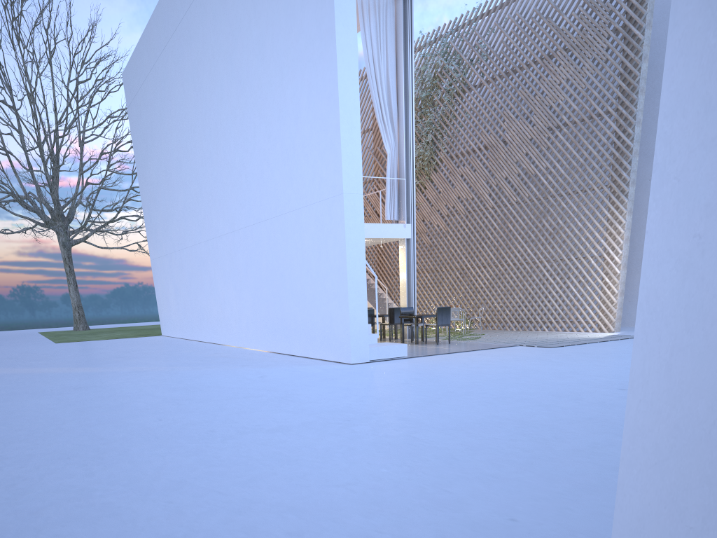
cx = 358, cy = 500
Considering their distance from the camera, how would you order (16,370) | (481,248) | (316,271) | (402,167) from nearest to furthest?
(316,271)
(16,370)
(402,167)
(481,248)

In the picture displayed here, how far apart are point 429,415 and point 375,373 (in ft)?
5.83

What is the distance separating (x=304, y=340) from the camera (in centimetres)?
595

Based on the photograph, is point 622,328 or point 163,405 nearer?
point 163,405

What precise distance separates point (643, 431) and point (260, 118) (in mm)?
6459

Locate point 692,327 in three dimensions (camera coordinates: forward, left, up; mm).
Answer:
(610, -354, 183)

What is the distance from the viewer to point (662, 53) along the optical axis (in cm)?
700

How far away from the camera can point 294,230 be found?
222 inches

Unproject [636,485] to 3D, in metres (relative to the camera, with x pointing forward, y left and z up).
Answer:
(0.71, -0.34, 0.02)

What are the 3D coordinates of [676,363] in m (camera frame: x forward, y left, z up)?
(0.63, -0.35, 0.15)

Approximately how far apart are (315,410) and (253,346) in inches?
173

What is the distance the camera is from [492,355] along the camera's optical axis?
5.44 meters

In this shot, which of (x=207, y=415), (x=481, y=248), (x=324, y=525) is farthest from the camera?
(x=481, y=248)

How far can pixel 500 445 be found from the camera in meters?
2.32

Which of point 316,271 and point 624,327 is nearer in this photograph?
point 316,271

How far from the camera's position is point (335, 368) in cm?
505

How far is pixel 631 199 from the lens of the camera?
6.82 meters

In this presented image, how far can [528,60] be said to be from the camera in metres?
7.27

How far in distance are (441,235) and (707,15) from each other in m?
9.37

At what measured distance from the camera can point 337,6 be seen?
14.2 feet

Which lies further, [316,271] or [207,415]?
[316,271]

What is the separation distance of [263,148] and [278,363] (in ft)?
7.46

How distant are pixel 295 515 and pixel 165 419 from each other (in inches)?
70.9
